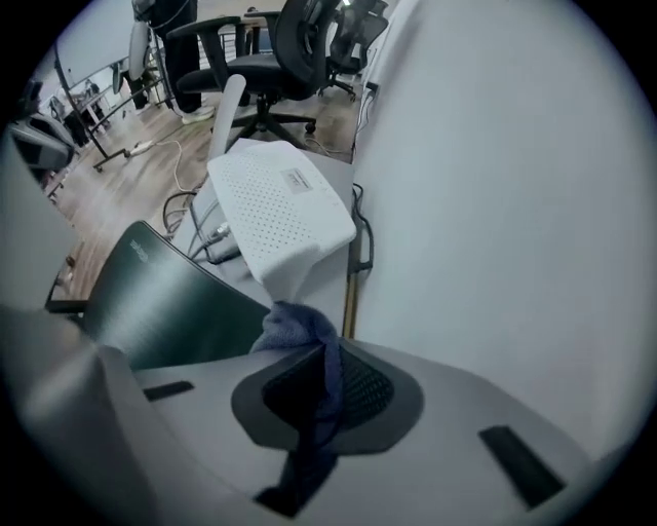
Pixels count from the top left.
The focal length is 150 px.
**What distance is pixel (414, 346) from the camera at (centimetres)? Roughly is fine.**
11 centimetres

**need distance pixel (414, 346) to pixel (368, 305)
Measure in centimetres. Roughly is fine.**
10 centimetres

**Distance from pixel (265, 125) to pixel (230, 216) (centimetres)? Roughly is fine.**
81 centimetres

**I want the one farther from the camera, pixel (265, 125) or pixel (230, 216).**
pixel (265, 125)

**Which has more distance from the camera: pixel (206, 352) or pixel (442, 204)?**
pixel (442, 204)

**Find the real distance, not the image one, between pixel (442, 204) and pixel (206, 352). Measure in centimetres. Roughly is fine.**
22 centimetres

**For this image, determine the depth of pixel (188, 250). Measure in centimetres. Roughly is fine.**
13 centimetres

